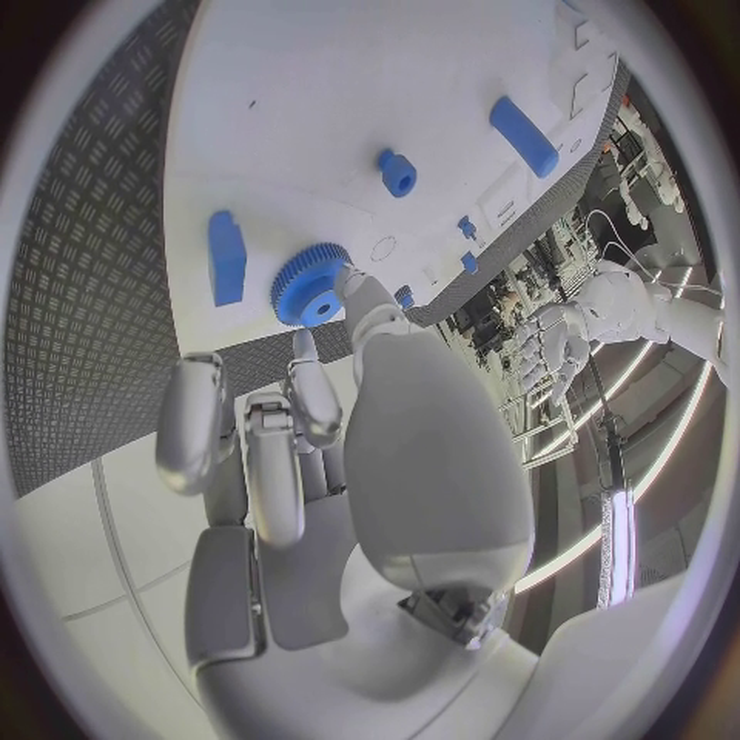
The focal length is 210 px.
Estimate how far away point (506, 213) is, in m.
0.199
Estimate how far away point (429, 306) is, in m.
0.437
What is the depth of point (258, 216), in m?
0.076
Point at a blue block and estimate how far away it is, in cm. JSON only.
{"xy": [227, 253], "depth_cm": 5.9}
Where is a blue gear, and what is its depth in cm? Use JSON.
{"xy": [301, 293], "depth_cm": 12.1}
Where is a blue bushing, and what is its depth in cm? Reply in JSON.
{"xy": [400, 176], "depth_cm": 6.9}
